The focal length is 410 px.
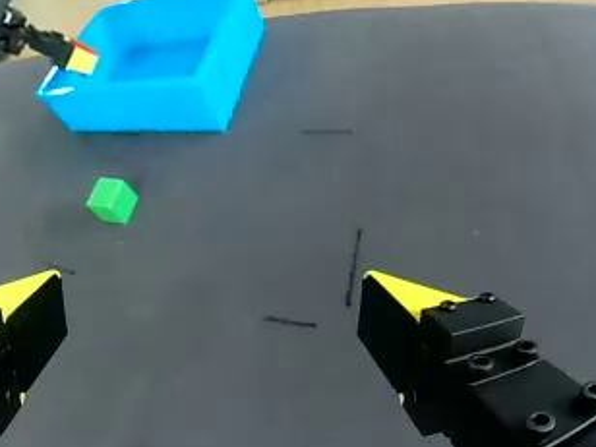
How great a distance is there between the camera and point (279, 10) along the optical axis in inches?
65.42

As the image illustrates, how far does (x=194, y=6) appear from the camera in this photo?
41.7 centimetres

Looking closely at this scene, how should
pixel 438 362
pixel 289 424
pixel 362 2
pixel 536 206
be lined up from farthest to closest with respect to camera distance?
pixel 362 2, pixel 536 206, pixel 289 424, pixel 438 362

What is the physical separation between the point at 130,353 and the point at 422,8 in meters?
0.440

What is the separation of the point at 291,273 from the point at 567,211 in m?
0.209

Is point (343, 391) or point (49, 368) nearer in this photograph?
point (343, 391)

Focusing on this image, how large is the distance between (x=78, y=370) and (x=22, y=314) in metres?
0.252

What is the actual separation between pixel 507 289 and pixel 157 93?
0.324 metres

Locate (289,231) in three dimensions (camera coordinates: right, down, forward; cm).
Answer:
(-0.6, 0.6, 31.0)

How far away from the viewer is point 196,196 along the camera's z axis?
13.70 inches

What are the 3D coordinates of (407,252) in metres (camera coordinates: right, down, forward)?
(0.076, 0.022, 0.278)

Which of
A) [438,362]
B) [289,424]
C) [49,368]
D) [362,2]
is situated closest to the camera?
[438,362]

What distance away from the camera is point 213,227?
1.073ft

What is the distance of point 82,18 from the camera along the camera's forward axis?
6.993 feet

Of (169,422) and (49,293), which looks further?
(169,422)

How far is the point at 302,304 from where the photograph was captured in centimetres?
27.9

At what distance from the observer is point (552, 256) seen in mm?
245

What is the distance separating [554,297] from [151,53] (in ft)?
1.678

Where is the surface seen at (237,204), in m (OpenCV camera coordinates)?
(-0.050, -0.016, 0.333)

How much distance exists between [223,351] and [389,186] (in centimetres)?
16.9

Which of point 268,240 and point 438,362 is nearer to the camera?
point 438,362

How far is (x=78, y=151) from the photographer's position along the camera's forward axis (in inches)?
16.53

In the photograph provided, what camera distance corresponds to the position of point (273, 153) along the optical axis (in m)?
0.349
